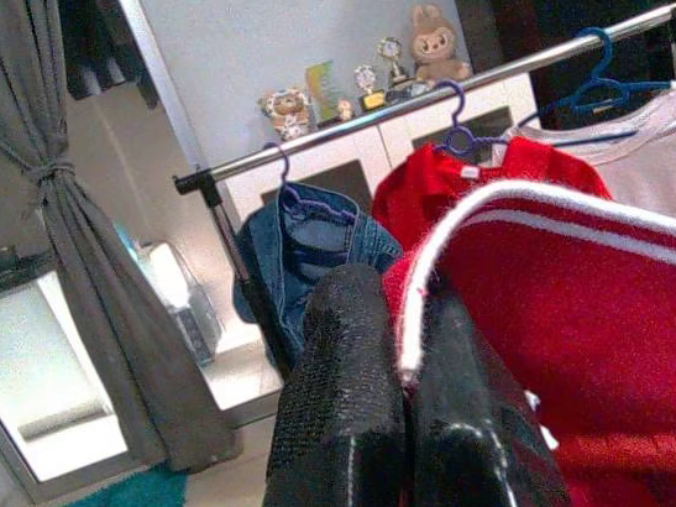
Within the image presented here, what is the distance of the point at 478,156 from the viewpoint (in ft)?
2.325

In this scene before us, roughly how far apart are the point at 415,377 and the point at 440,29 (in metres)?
1.335

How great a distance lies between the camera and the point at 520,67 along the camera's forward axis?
647 millimetres

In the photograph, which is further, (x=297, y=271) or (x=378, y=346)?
(x=297, y=271)

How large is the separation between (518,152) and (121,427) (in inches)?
50.01

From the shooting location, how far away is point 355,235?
2.087 ft

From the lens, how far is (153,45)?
1269 mm

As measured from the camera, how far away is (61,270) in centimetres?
125.6

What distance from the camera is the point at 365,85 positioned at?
126.3 centimetres

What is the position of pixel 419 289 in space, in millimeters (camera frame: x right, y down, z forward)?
(12, 5, 72)

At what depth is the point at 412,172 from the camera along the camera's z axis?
729mm

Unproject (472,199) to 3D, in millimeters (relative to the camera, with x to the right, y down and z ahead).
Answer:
(20, -8, 76)

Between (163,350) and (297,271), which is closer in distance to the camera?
(297,271)

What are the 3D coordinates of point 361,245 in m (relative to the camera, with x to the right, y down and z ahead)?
(0.029, -0.010, 0.632)

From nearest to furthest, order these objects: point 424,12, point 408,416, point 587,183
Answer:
point 408,416, point 587,183, point 424,12

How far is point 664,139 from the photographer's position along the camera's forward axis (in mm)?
631

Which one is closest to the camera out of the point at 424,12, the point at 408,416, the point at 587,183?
the point at 408,416

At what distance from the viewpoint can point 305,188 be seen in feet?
2.217

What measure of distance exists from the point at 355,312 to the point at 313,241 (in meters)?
0.621

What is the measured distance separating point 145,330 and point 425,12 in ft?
3.517

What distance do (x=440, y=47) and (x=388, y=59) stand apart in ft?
0.437
